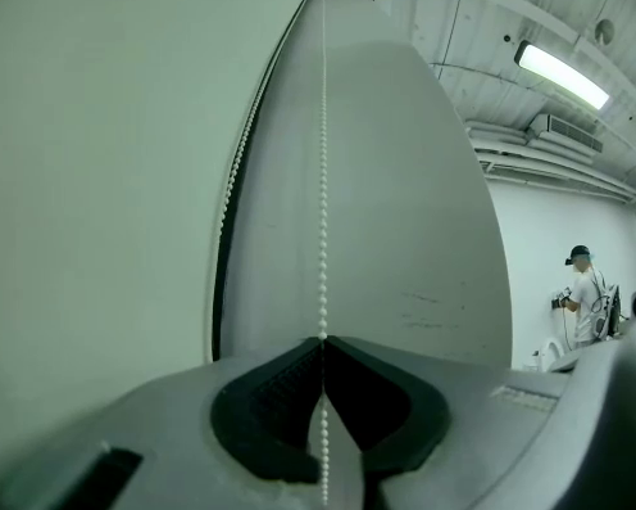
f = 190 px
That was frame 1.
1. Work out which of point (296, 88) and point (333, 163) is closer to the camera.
Point (333, 163)
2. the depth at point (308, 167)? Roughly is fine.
16 cm
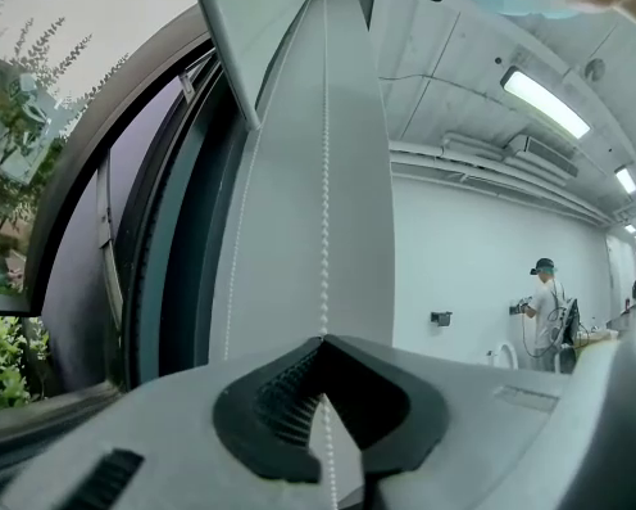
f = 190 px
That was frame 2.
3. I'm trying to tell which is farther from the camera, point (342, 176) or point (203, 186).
Point (342, 176)
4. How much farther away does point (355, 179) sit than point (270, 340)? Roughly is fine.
3 cm
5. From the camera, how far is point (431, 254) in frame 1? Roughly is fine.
13 cm
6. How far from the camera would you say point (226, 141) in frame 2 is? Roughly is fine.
23 cm
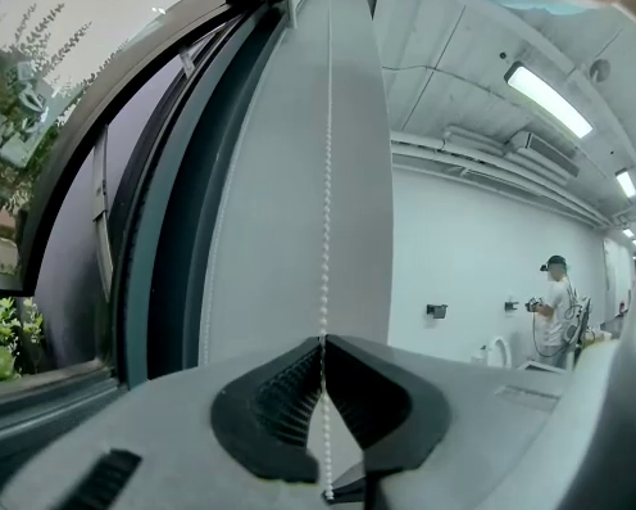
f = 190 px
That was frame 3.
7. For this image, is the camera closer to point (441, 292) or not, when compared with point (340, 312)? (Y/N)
N
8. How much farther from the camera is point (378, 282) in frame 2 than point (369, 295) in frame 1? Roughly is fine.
10 cm
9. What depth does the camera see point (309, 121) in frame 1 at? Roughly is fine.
17 cm
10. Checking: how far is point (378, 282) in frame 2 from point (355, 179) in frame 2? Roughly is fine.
14 cm
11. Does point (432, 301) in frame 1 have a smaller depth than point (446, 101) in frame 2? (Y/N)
Y
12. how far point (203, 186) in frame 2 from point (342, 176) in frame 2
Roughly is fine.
18 cm
